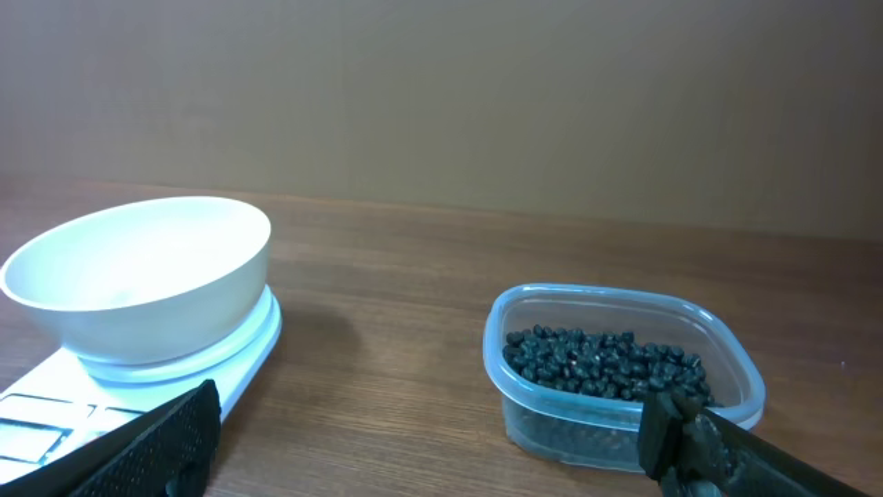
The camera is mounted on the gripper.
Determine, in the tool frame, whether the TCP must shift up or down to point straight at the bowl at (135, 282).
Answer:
down
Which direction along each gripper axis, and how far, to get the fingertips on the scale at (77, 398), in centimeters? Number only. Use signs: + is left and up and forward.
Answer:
[23.9, -14.2, 15.2]
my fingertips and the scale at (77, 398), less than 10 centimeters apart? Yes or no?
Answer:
no
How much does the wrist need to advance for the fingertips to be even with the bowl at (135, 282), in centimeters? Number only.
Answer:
25.6
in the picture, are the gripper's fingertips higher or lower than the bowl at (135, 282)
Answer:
lower
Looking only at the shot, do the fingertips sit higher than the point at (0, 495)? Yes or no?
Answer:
yes
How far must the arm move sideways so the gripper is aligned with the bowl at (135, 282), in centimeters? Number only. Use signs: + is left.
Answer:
25.6
